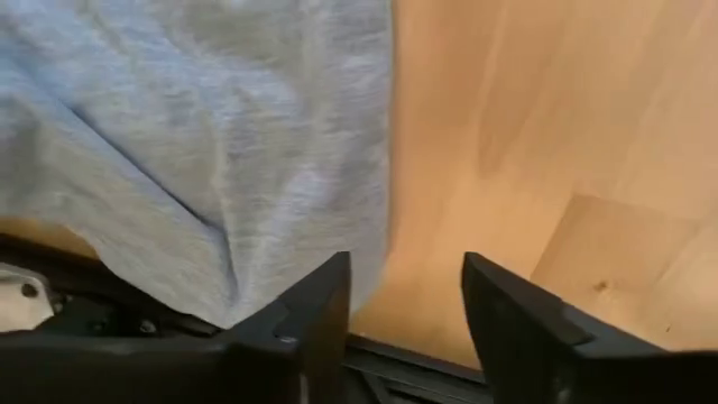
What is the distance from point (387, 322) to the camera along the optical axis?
192mm

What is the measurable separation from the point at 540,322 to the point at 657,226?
0.379 feet

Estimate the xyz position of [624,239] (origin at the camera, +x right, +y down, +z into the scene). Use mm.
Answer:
(106, 14, 146)

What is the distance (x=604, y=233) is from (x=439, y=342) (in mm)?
95

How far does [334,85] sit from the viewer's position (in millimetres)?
138

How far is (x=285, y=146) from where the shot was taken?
147 mm

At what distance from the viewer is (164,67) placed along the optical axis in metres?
0.143

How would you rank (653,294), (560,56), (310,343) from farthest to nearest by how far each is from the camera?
(653,294) > (560,56) > (310,343)

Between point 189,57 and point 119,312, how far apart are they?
13.5 centimetres

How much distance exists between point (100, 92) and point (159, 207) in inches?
2.02

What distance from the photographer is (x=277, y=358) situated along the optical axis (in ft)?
0.151

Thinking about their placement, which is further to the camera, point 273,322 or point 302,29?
point 302,29

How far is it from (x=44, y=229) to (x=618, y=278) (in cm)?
30.0

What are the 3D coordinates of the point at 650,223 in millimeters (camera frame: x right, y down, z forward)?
(113, 7, 141)

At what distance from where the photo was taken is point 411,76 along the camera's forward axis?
5.23 inches

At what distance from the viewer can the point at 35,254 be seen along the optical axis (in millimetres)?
208

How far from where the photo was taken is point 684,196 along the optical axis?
0.439ft

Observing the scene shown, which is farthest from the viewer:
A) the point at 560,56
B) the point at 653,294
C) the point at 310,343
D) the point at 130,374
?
the point at 653,294

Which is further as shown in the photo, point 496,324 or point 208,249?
point 208,249

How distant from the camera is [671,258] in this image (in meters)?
0.146

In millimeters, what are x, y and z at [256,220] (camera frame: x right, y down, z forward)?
(-46, 6, 158)

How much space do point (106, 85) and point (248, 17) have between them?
6.7 cm

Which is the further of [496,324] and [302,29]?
[302,29]
